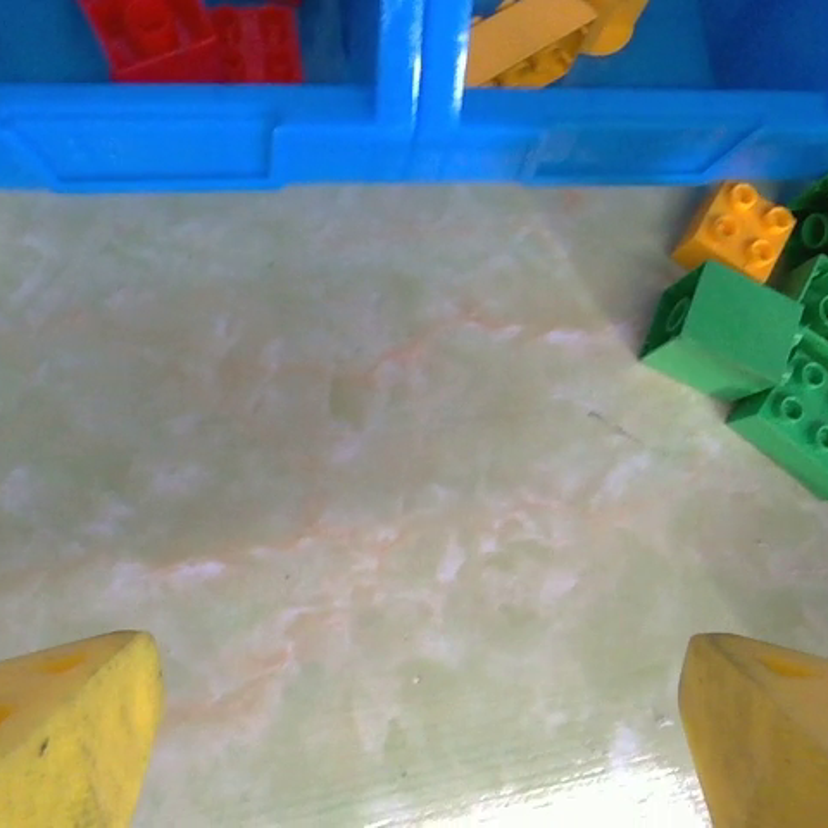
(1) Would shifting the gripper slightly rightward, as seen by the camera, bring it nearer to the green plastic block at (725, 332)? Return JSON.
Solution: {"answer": "yes"}
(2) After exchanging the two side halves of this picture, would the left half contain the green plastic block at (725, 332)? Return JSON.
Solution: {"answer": "yes"}
